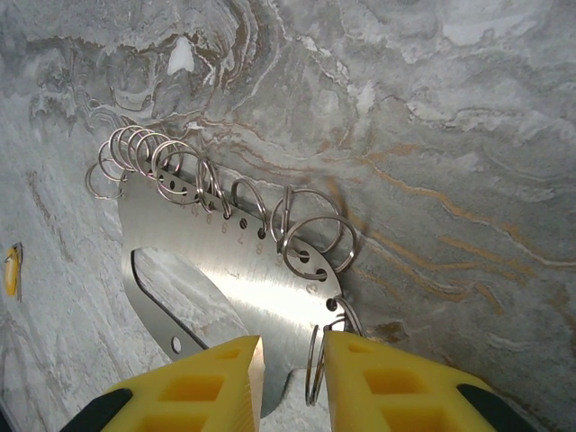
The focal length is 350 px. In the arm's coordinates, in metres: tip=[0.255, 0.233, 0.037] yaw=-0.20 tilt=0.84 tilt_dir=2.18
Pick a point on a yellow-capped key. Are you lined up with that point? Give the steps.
Yellow-capped key: pixel (13, 261)
Going straight down, the gripper lands at: (337, 333)
Offset right in the picture ≈ -0.334 m
Offset up in the picture ≈ 0.021 m
Picture right, in the arm's axes = (cos(yaw), sin(yaw)) = (cos(-0.20), sin(-0.20)) = (0.980, -0.199)
Picture up, in the arm's axes = (-sin(yaw), cos(yaw)) = (0.199, 0.980)
Move = offset right × picture right + offset up × picture up = -0.334 × (0.980, -0.199) + 0.021 × (0.199, 0.980) = (-0.323, 0.087) m
New position = tip + move = (0.255, 0.233) + (-0.323, 0.087) = (-0.068, 0.320) m
Distance to move = √((-0.323)² + 0.087²) = 0.335 m
Lined up (within 0.02 m)? 0.335 ≥ 0.02, so no
